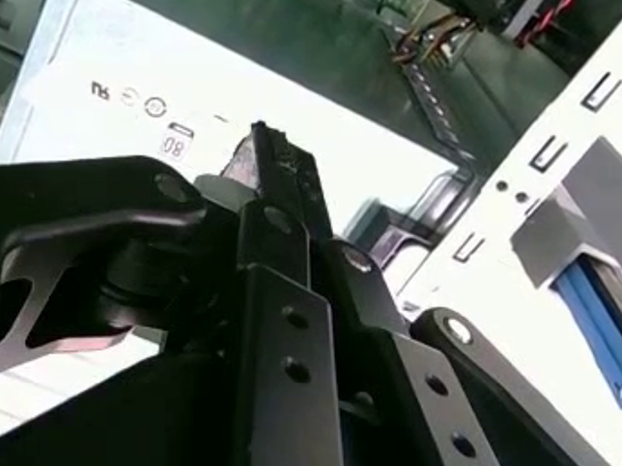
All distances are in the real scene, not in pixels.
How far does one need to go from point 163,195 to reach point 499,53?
20.8 cm

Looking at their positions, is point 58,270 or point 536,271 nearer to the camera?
point 58,270

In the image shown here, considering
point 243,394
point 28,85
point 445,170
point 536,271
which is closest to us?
point 243,394

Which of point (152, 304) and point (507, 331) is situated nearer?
point (152, 304)

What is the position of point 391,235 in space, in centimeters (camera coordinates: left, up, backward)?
(-2.5, -0.1, -23.1)

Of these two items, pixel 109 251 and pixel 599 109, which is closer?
pixel 109 251

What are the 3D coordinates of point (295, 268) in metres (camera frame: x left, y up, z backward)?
(0.003, -0.005, -0.111)

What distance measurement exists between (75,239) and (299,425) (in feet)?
0.14

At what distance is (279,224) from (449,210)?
0.405ft

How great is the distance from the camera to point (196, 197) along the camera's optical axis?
115mm

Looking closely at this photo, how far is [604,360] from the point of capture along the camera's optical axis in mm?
353

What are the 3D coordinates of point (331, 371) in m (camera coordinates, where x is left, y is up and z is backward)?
(-0.002, -0.016, -0.087)

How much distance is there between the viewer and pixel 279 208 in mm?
127

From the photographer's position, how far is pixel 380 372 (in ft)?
0.32

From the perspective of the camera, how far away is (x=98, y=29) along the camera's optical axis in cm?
19.8

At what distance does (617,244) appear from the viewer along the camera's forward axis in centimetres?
34.2

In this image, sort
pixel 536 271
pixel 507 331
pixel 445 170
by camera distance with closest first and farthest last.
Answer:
pixel 445 170, pixel 536 271, pixel 507 331

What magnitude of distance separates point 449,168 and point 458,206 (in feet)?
0.04

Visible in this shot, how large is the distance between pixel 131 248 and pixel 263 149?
5.0 cm

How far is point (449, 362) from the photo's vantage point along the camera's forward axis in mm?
101

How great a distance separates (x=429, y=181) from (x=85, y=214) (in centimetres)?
15.1

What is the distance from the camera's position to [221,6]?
23.6 cm

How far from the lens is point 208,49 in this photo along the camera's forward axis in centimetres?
20.4
